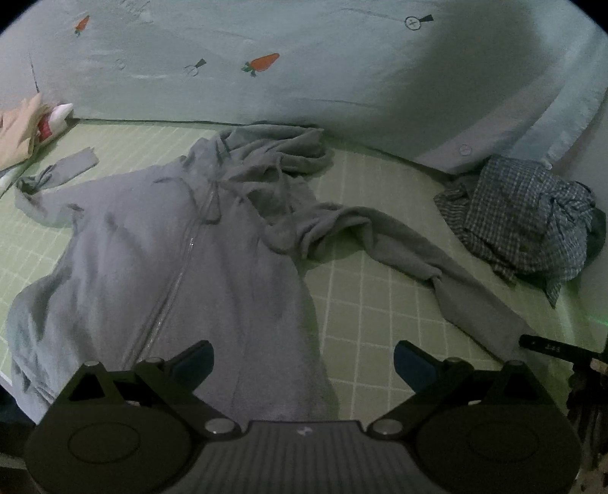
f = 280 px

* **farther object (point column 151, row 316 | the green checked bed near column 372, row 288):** the green checked bed near column 372, row 288
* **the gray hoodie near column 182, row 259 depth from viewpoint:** 323 millimetres
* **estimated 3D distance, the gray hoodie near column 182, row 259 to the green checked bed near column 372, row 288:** 240 millimetres
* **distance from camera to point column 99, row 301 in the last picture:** 259 millimetres
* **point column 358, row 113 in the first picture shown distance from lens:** 520 millimetres
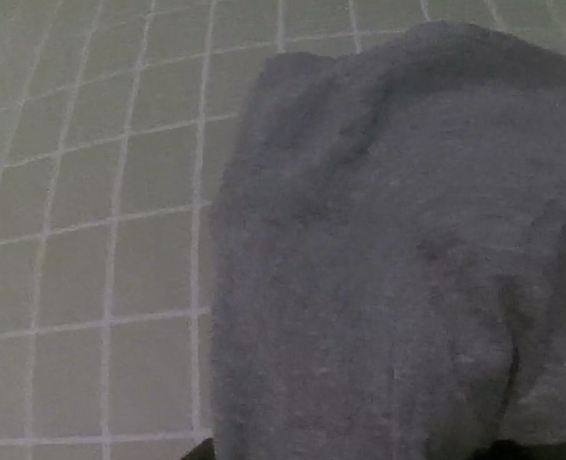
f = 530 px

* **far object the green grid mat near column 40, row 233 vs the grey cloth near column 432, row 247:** the green grid mat
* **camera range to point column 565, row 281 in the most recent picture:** 149 millimetres
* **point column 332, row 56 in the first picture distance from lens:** 410 millimetres
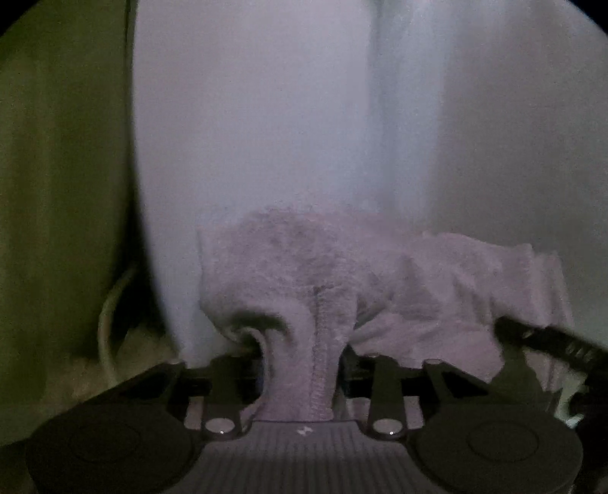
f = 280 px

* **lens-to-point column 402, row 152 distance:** 364 millimetres
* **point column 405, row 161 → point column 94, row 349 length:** 439 millimetres
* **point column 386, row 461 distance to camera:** 48 millimetres
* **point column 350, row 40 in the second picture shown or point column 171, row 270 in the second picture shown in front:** point column 171, row 270 in the second picture shown
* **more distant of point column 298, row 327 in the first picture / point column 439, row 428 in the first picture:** point column 298, row 327 in the first picture
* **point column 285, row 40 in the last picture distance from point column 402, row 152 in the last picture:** 223 millimetres
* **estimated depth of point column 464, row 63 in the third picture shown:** 270 millimetres
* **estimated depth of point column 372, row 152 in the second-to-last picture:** 192 millimetres
